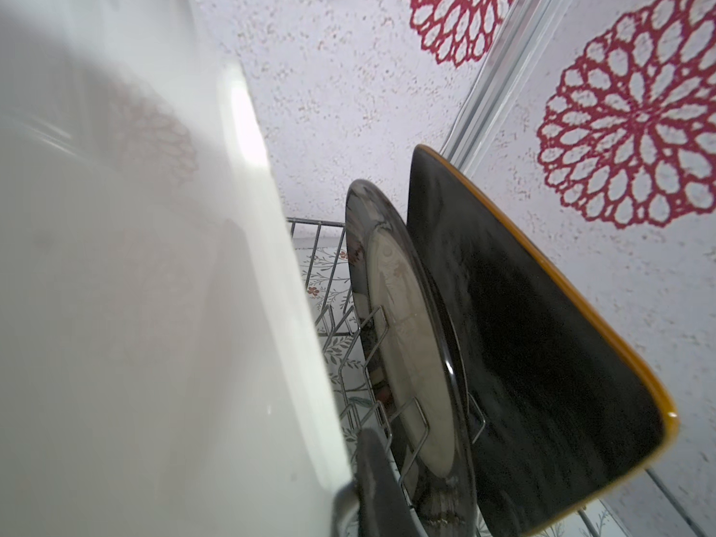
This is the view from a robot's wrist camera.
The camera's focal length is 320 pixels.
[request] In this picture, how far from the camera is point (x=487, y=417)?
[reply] 24.2 centimetres
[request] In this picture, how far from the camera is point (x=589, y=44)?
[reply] 38.2 centimetres
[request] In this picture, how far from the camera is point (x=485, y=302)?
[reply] 20.4 centimetres
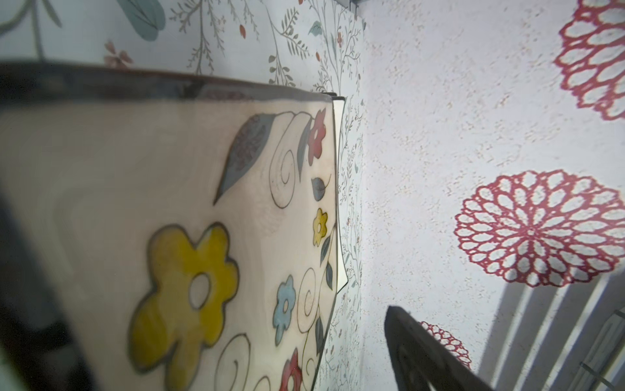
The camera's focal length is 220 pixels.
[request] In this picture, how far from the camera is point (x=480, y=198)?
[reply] 39.3 centimetres
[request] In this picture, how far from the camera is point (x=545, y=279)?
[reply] 38.6 centimetres
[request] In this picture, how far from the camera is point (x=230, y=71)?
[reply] 14.4 centimetres
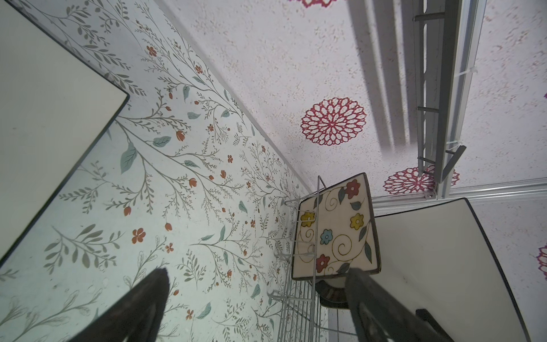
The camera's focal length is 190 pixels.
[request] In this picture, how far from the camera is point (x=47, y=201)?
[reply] 16.9 centimetres
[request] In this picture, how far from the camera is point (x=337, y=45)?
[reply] 38.2 centimetres
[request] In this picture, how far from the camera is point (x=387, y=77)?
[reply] 41.6 centimetres
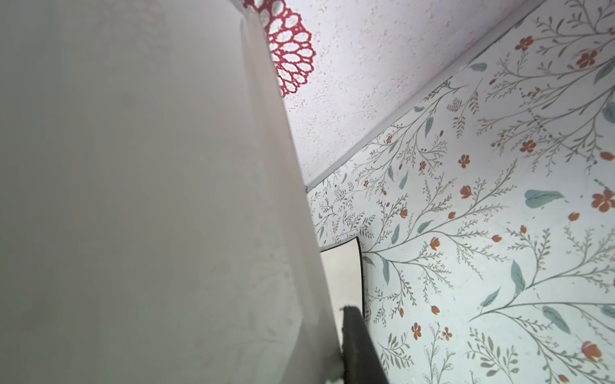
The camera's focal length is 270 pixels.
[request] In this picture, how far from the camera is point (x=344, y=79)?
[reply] 48.5 centimetres
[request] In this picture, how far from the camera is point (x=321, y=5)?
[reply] 37.3 centimetres
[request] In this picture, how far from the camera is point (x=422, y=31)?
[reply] 38.8 centimetres
